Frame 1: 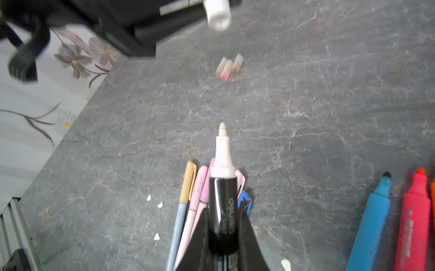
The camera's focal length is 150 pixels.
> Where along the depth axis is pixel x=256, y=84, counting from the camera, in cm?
26.9 cm.
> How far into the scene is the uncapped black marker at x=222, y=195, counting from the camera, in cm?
About 7.4 cm.
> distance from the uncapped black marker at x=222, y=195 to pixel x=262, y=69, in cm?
25.2 cm
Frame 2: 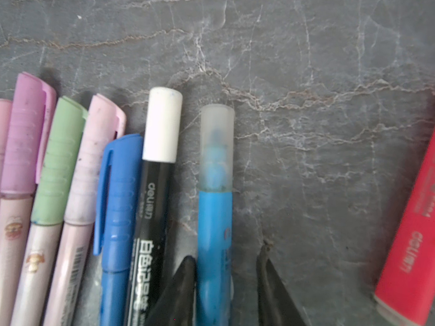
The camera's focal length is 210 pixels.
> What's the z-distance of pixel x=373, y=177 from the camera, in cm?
Depth: 9.4 cm.
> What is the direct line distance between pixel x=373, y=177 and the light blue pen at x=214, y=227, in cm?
Close to 7.2 cm.
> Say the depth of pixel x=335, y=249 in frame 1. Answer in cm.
14.8 cm from the camera.
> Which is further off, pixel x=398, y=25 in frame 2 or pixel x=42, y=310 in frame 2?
Pixel x=42, y=310 in frame 2 is deeper.
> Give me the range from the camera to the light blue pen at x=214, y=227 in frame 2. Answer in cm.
Somewhere near 8.8 cm.
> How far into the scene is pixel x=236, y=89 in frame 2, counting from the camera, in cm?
I'd say 10.3 cm.
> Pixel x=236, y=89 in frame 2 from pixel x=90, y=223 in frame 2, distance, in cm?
About 9.3 cm, straight-line.
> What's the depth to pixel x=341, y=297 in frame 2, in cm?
Its depth is about 9.6 cm.
